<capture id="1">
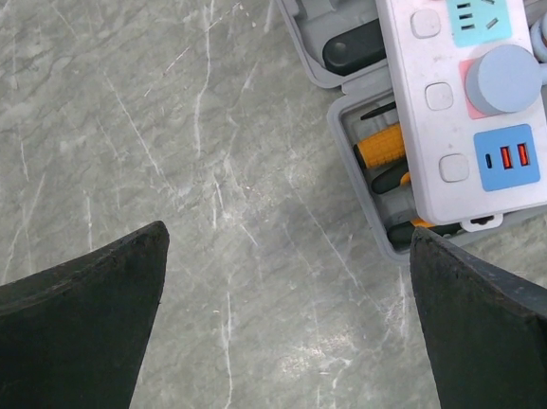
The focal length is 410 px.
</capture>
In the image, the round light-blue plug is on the right.
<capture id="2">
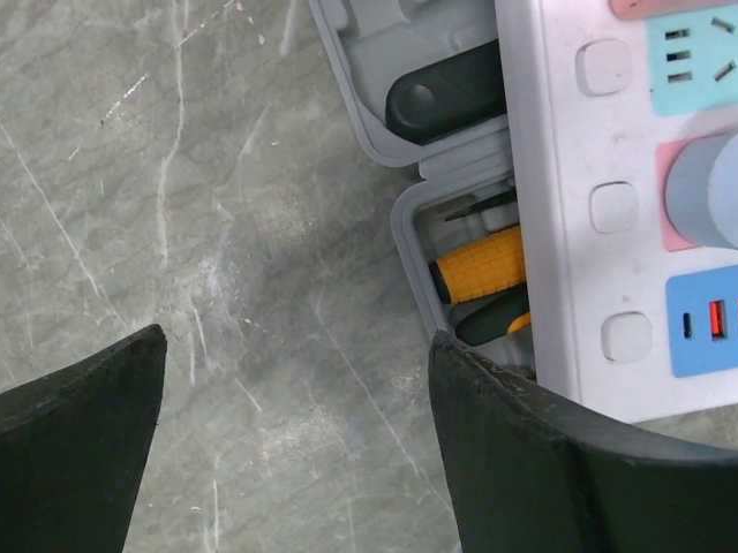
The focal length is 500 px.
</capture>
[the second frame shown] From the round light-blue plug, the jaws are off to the left as seen in the photo.
